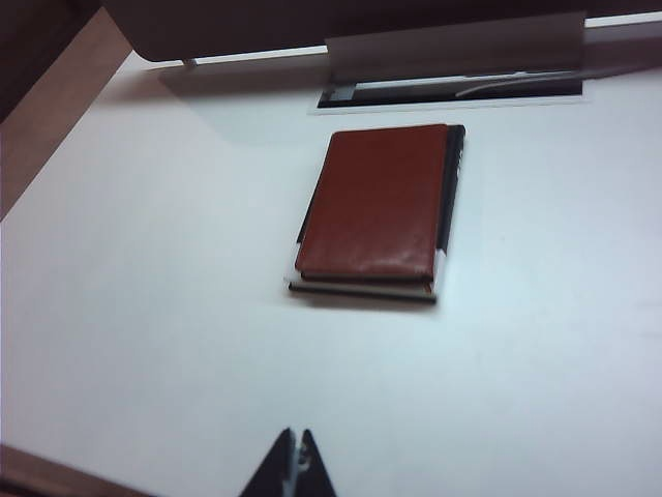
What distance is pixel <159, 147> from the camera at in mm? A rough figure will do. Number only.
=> 800
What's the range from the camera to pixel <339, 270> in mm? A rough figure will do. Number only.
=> 497
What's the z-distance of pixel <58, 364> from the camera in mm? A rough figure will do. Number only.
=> 593
